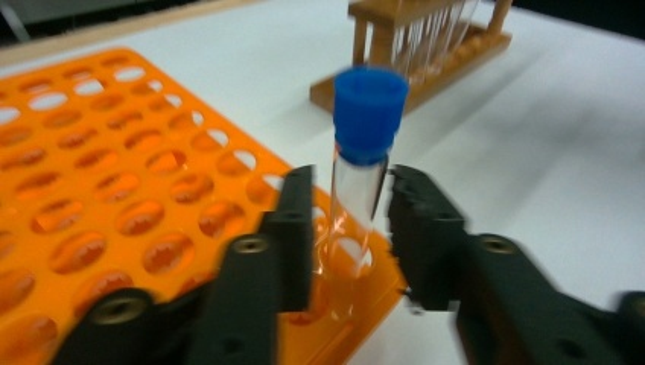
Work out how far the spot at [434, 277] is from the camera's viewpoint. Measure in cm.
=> about 7.7 cm
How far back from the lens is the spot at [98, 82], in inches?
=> about 7.9 in
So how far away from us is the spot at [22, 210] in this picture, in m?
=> about 0.128 m
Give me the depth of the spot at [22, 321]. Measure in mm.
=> about 99 mm
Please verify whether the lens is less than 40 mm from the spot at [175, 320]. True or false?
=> false
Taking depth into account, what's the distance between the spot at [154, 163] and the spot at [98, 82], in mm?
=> about 95 mm
